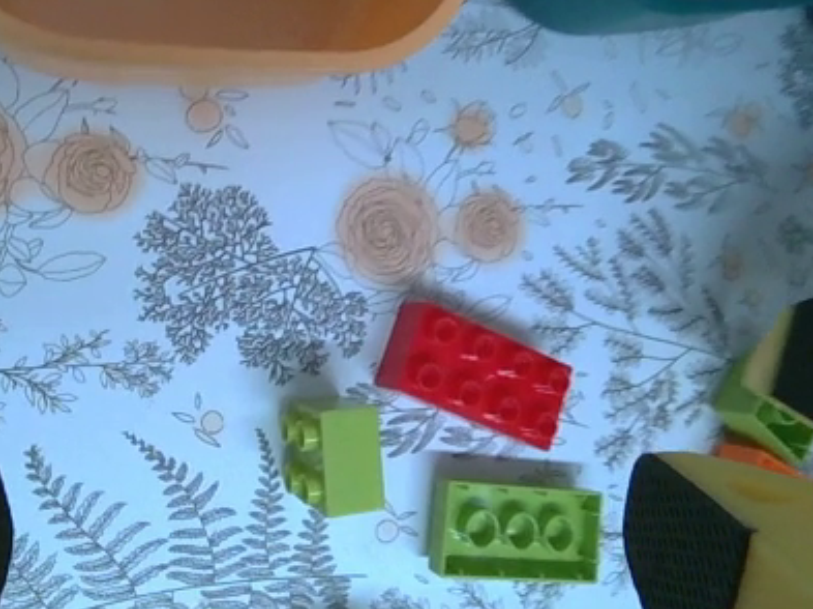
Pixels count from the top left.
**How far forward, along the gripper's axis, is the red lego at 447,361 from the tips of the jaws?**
Around 15.2 cm forward.

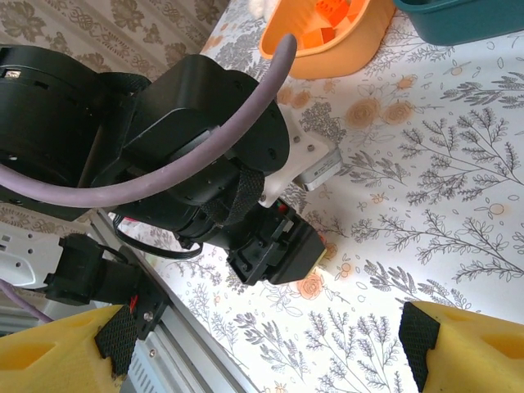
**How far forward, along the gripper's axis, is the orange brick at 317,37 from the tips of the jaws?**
Around 40.5 cm forward.

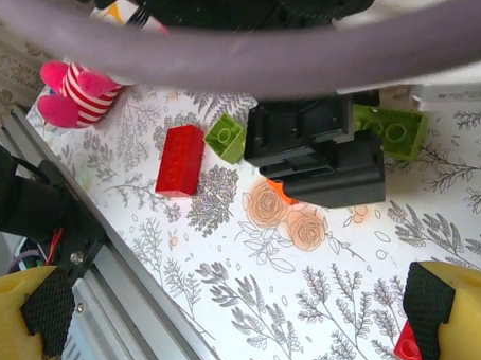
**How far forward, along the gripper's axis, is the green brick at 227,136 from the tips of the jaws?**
Around 25.3 cm forward.

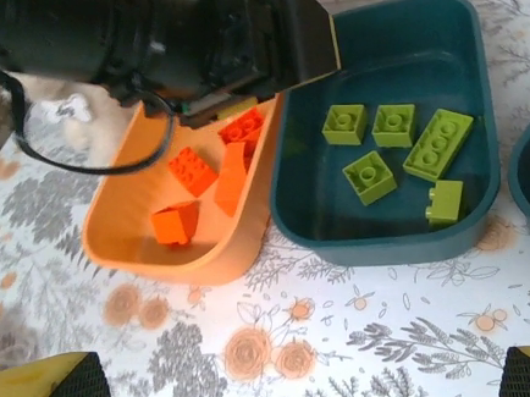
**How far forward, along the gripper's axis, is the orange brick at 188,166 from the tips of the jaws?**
Around 37.5 cm forward.

